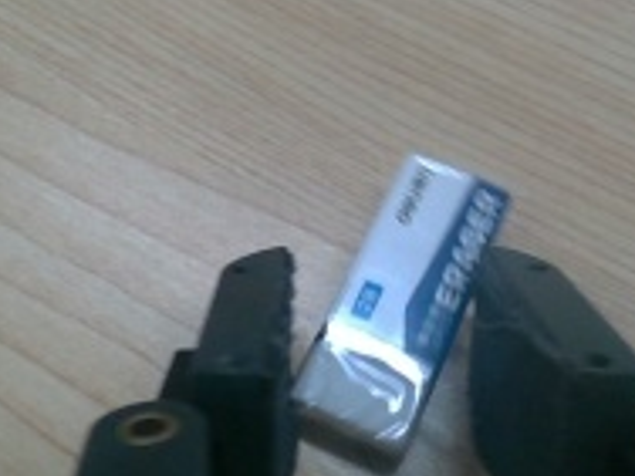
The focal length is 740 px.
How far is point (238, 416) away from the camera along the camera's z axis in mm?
71

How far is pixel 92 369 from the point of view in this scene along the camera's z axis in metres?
0.114

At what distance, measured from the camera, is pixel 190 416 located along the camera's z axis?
6.8 cm

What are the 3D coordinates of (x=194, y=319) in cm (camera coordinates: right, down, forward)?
(-2.0, 1.3, 11.7)

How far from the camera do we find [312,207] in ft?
0.410

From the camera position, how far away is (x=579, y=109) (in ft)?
0.433

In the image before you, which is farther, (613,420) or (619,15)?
(619,15)

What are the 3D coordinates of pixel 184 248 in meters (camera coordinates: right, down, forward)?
(-0.022, 0.002, 0.122)

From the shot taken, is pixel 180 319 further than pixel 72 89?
No

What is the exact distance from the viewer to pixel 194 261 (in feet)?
0.398

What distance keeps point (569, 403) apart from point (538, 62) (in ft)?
0.283

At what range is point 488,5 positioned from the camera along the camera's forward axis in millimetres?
143

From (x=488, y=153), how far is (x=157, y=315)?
0.206 feet

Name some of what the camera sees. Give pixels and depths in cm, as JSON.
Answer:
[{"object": "eraser", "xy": [413, 308], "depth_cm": 10.5}]

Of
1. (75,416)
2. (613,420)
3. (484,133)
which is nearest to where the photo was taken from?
(613,420)

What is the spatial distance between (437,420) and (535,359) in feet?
0.125

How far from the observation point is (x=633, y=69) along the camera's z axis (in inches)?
5.34

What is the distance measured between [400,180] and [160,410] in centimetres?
5.8
